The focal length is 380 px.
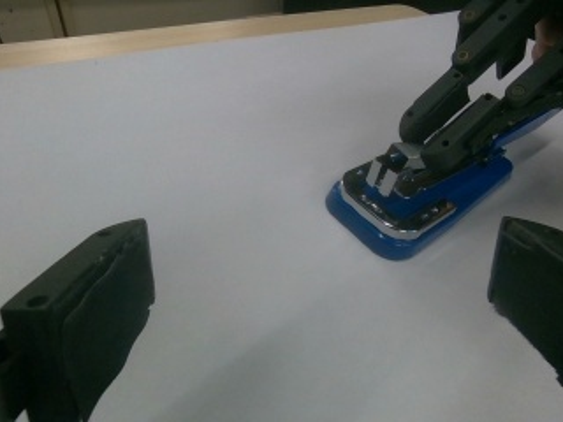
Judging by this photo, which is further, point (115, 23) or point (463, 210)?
point (115, 23)

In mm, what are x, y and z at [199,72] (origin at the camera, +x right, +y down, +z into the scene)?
(-67, -113, 312)

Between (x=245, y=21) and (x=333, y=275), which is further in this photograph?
(x=245, y=21)

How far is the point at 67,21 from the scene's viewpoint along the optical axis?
4.075ft

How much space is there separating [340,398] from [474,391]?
5.5cm

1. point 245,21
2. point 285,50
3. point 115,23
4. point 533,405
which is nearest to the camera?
point 533,405

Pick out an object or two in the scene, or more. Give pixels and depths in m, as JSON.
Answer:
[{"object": "open blue stapler", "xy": [414, 204], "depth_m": 0.200}]

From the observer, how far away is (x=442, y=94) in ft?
0.607

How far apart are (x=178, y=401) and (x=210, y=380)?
13mm

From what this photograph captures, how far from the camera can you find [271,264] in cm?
18.4

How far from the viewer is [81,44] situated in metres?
0.367

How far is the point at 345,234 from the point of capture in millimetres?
204

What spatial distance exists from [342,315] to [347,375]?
1.04 inches

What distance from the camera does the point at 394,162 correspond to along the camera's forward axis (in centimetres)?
18.5

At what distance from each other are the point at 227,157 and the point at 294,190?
0.049m

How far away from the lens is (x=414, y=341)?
16.3cm

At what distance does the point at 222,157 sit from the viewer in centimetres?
23.8

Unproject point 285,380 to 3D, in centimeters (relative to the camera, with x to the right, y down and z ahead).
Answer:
(0.2, 6.5, 14.6)
